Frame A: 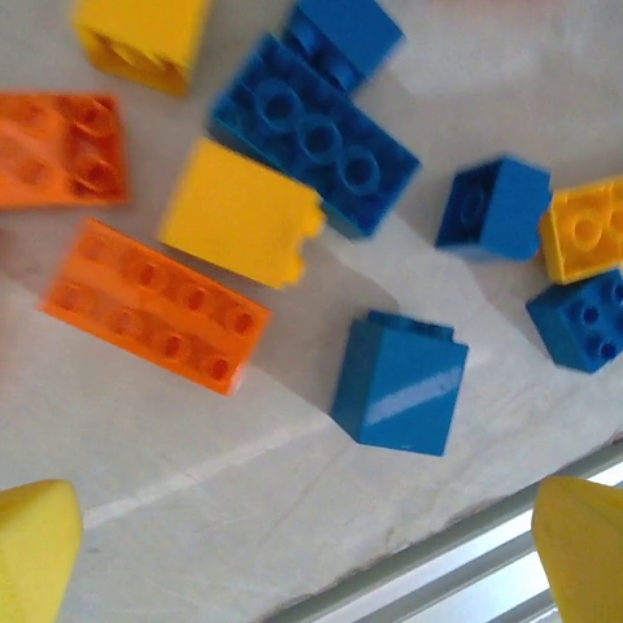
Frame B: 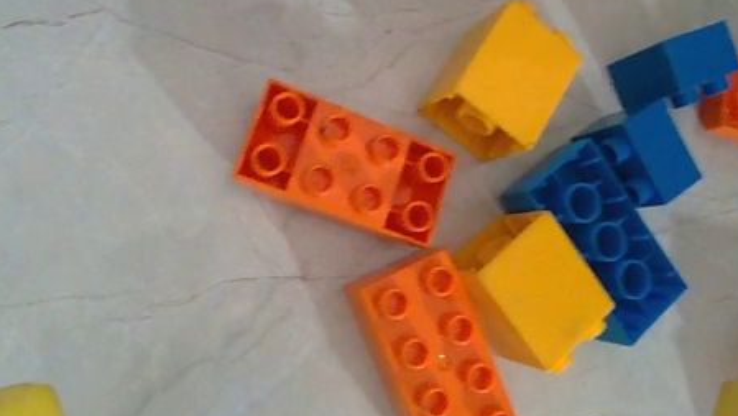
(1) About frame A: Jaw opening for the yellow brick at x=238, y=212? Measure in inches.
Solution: 1.6
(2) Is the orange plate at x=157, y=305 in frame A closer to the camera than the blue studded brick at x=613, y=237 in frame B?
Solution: yep
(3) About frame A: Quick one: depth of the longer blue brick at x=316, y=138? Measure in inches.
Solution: 6.4
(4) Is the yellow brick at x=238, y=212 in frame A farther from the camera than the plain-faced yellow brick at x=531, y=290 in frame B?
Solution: nope
